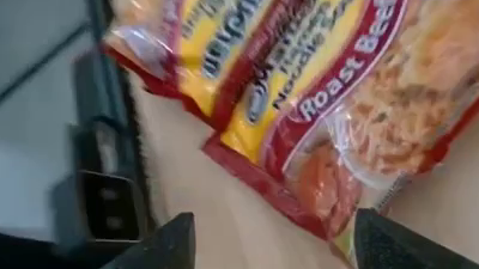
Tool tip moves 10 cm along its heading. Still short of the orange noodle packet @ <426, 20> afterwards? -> No
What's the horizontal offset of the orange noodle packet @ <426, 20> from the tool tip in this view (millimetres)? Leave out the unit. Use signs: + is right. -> 59
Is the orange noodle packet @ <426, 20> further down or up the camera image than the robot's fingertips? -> Up
